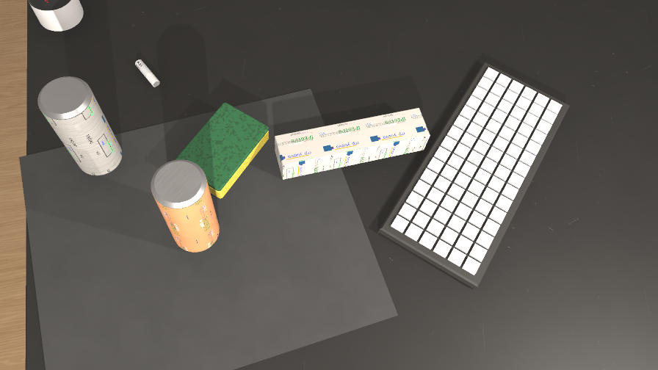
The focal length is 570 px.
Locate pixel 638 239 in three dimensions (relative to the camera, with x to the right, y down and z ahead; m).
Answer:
(0.385, 0.068, 0.709)

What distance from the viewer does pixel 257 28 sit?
81.2 cm

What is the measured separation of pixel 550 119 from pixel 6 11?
6.088 ft

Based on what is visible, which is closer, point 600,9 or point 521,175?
point 521,175

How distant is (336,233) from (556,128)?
0.330 metres

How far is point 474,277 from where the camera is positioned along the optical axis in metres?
0.657

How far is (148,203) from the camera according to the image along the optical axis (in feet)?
2.237

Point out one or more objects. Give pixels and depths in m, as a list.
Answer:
- sponge (225, 147): 0.692 m
- box (350, 142): 0.695 m
- keyboard (475, 175): 0.717 m
- can (80, 125): 0.593 m

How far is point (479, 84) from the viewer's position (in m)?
0.776

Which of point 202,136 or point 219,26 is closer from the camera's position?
point 202,136

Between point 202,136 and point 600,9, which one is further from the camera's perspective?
point 600,9

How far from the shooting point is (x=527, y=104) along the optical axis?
2.516ft

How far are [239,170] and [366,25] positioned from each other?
0.302 m

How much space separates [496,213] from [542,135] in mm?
136

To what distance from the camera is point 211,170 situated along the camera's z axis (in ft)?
2.220

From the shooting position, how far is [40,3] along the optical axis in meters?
0.737

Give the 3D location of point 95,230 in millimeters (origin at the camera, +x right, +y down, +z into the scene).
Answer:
(-271, 53, 662)

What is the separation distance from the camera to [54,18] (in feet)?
2.504
